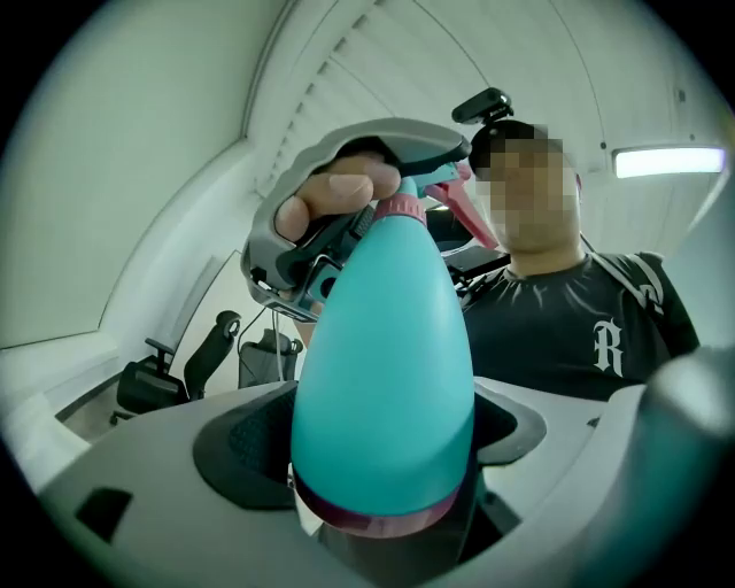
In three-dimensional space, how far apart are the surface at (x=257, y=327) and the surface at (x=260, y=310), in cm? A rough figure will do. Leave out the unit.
22
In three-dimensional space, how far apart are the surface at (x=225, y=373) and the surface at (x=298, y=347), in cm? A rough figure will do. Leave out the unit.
95
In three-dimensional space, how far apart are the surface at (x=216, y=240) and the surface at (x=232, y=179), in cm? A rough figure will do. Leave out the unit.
92
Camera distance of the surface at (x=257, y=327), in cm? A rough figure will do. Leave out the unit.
190
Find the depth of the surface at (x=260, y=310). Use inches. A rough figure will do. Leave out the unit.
77
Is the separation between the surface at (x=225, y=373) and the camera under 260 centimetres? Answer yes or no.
yes
